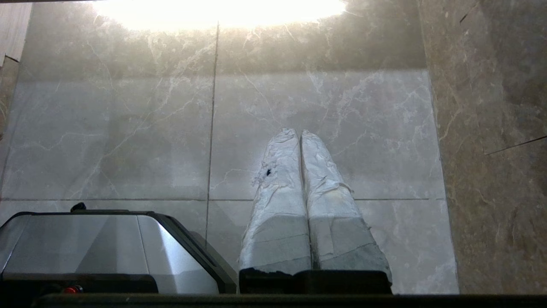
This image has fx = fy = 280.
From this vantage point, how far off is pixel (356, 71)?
65.4 cm

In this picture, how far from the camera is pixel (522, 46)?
40.4 cm

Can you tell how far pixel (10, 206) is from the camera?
62.8 cm

